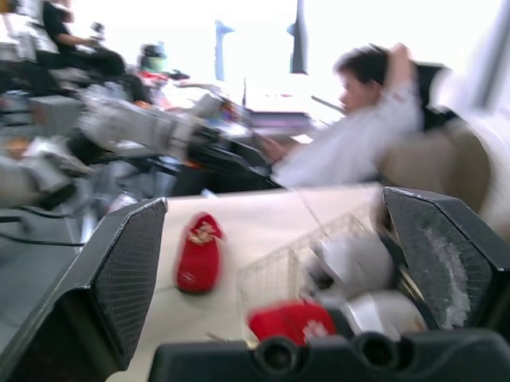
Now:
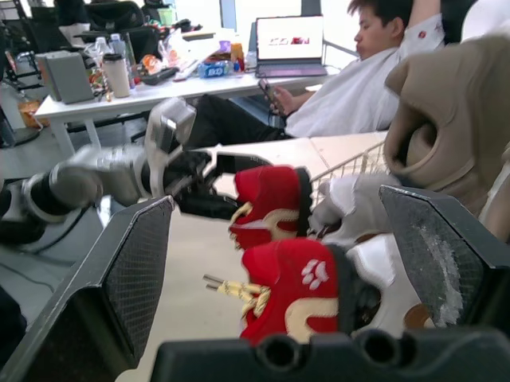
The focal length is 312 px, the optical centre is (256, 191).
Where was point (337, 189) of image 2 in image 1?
[329, 251]
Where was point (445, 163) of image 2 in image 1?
hidden
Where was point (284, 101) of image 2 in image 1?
[269, 150]
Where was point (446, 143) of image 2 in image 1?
hidden
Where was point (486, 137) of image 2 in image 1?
hidden
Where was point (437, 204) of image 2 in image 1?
on the gripper
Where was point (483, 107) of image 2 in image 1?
[451, 189]
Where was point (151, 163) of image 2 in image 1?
hidden
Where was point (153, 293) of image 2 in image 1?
on the gripper
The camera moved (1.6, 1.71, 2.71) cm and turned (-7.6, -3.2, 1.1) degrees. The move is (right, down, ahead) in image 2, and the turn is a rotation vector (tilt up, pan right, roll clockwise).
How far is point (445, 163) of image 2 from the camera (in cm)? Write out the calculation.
Match in image 1: hidden, so can't triangulate
Depth ≈ 20.0 cm
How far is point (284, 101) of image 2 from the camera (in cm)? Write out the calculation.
Match in image 1: (269, 150)
Lens distortion: small
Corrected for the turn = (269, 150) rotated by (7.6, 3.2, -1.1) degrees = (286, 106)
Shift in y = 106 − 101 = 5 px, too small to triangulate
Depth ≈ 139.4 cm
